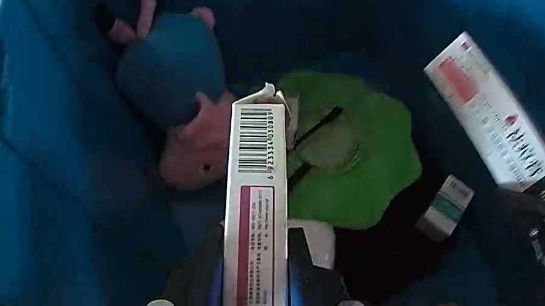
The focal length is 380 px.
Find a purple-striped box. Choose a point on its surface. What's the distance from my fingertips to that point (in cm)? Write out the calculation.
Where the fingertips would meet: pixel (250, 238), depth ≈ 13.1 cm
Purple-striped box: pixel (257, 249), depth ≈ 11.4 cm
Ahead = object depth - fingertip depth = 11.4 - 13.1 = -1.7 cm
Right of the fingertips ≈ 0.2 cm
Down from the fingertips ≈ -0.1 cm
Total distance = √(ahead² + right² + down²) = √((-1.7)² + 0.2² + (-0.1)²) = 1.7 cm
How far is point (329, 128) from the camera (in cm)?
40.1
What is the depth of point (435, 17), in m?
0.342
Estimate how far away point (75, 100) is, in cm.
21.8
